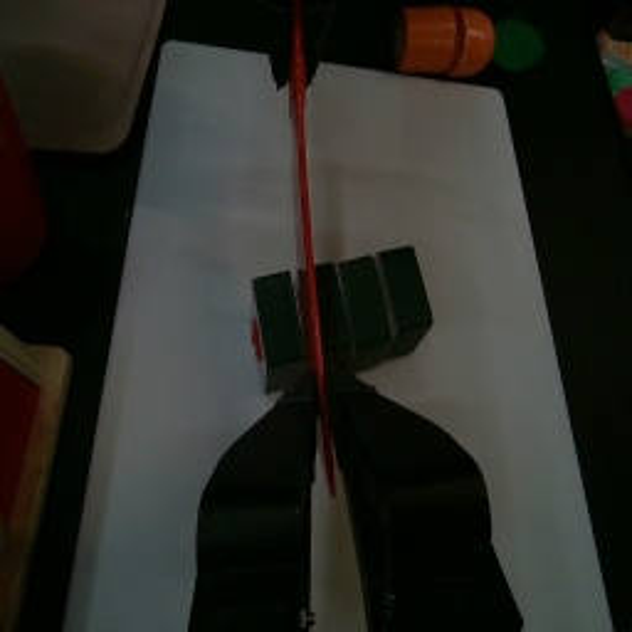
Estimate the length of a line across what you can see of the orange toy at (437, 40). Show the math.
Actual span ≈ 6.4 cm
Opposite edges: (400, 38), (494, 45)
Span in pixels = √((494 − 400)² + (45 − 38)²) = 94 px
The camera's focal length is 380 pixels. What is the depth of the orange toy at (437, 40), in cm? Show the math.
Distance = focal length × actual span / span in pixels = 380 × 6.4 / 94 = 25.9 cm
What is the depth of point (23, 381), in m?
0.163
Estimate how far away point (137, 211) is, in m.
0.209
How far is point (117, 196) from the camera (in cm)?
21.1
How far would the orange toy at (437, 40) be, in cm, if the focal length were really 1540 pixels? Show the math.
Distance = focal length × actual span / span in pixels = 1540 × 6.4 / 94 = 104.9 cm
